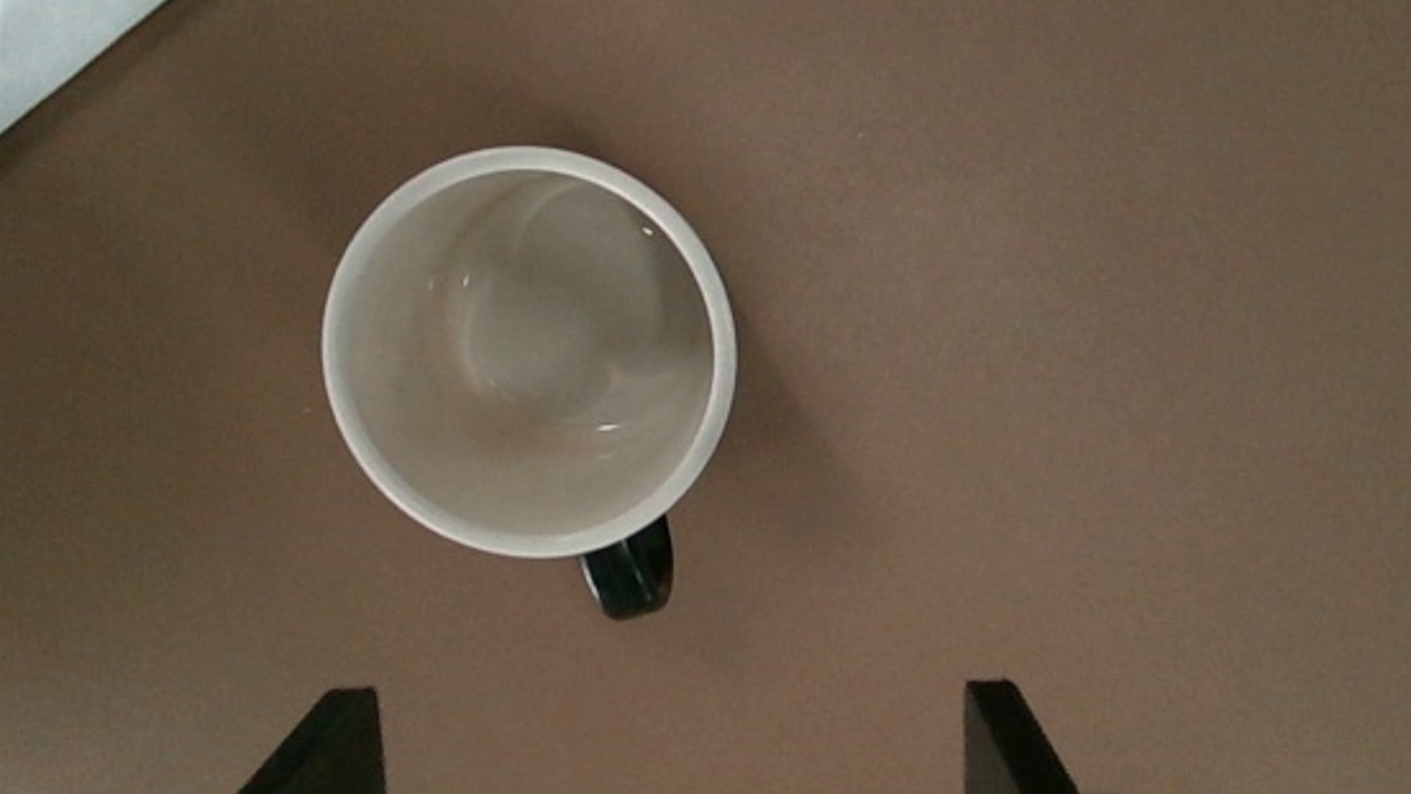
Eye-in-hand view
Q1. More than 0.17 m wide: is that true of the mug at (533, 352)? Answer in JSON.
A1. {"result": false}

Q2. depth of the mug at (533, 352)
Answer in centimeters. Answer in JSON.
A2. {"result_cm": 31.4}

